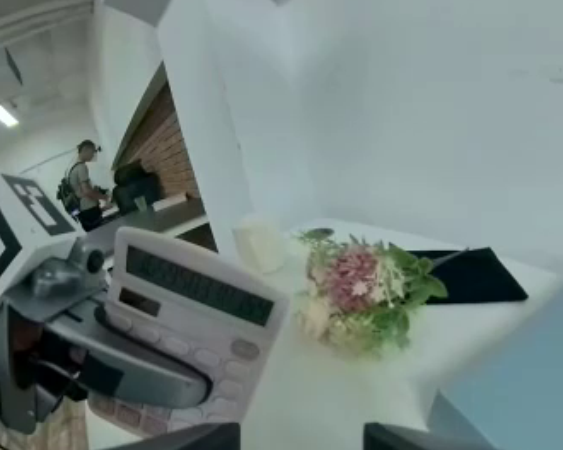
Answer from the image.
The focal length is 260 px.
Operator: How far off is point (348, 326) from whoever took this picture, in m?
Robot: 0.231
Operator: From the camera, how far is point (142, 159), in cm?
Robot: 260.8
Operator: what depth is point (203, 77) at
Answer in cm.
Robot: 66.6
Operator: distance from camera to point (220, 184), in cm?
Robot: 81.5
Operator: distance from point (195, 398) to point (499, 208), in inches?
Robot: 19.9
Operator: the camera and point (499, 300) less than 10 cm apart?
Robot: No
